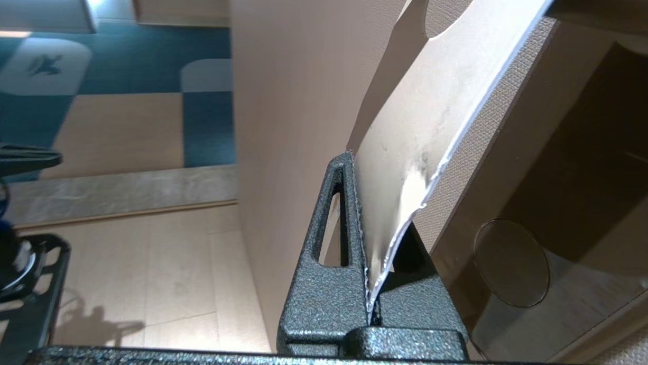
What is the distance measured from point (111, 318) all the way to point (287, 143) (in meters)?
0.872

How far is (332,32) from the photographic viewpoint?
0.297m

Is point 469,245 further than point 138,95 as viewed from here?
No

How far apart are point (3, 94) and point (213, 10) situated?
62.62 inches

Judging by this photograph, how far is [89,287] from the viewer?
3.413 feet

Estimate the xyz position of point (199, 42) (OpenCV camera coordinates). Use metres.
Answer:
(-0.885, -0.996, 2.410)

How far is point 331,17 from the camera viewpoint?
0.295 m

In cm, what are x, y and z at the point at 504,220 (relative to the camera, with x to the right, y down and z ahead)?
(7.2, 1.5, 13.6)

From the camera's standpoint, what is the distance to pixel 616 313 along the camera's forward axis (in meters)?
0.101

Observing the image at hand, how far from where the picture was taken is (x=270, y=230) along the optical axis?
2.357 ft

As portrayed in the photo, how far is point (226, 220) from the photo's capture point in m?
1.275

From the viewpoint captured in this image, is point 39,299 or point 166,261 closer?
point 39,299

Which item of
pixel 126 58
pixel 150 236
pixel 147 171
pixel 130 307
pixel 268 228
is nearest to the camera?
pixel 268 228

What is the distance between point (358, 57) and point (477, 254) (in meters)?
0.172

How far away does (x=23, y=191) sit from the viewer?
1.245 m

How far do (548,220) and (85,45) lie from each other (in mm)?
2750

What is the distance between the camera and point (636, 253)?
0.094 metres

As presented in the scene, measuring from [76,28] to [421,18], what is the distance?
2839mm

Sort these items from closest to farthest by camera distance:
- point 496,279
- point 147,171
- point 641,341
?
point 641,341 < point 496,279 < point 147,171

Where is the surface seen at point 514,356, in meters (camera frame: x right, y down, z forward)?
(0.078, 0.072, 0.140)

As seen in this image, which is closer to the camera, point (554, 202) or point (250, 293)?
point (554, 202)

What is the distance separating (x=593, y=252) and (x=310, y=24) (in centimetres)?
31.5

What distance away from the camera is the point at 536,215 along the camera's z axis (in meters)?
0.122
